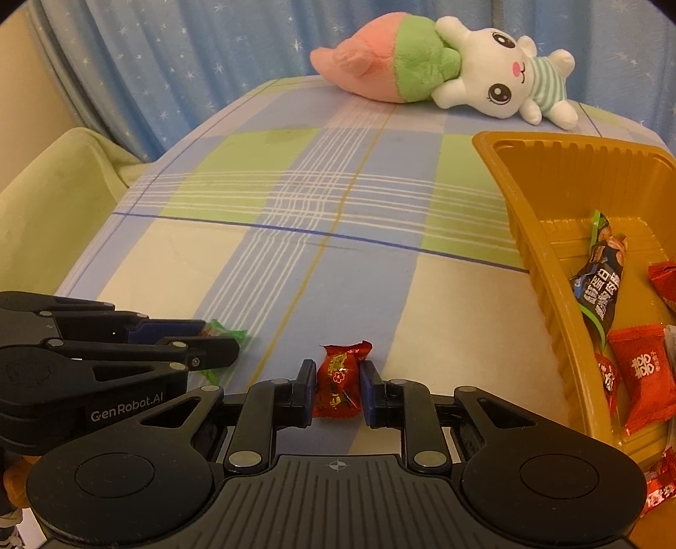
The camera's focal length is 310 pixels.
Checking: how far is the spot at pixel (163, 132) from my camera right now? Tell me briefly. Approximately 34.9 inches.
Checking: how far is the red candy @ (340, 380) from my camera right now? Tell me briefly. Approximately 5.2 inches.
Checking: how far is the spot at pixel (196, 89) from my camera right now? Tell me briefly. Approximately 26.7 inches.
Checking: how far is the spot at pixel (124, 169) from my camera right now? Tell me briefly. Approximately 37.4 inches.
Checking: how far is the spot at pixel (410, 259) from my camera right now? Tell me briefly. Approximately 8.4 inches.
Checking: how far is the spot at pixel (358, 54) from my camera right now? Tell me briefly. Approximately 10.7 inches.
